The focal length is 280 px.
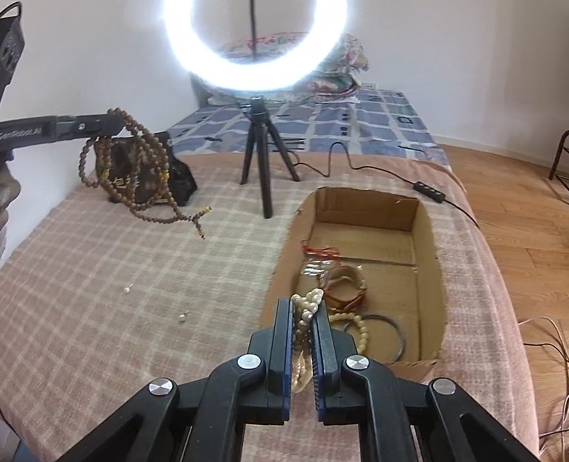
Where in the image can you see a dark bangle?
[391, 339]

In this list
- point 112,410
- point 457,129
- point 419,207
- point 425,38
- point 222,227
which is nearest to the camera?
point 112,410

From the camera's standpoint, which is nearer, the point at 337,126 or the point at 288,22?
the point at 337,126

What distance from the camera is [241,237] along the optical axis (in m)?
0.439

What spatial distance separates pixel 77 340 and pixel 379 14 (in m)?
1.795

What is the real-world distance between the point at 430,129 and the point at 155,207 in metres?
1.626

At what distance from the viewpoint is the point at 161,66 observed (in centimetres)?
92.0

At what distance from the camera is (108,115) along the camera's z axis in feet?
0.607

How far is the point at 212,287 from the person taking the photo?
0.363 meters

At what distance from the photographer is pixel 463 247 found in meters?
0.378

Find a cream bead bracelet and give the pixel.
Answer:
(352,322)

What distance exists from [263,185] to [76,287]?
1.209 feet

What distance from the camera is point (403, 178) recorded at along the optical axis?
55.7cm

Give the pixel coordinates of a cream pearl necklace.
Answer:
(306,318)

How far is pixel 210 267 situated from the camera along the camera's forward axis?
39.3 centimetres

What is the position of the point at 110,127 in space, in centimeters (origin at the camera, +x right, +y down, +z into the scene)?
(-14.2, -8.4, 18.9)

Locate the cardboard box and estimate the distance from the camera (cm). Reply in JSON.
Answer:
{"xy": [430, 281], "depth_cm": 29.1}

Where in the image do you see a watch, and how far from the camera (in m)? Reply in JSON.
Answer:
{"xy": [343, 281], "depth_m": 0.350}

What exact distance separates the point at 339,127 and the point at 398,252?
61.8 centimetres

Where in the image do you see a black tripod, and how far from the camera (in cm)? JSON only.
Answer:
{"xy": [260, 170], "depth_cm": 47.5}

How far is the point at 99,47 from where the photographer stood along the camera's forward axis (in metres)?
0.601

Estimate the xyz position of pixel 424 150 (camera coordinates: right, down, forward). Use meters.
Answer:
(0.393, -0.230, 0.712)
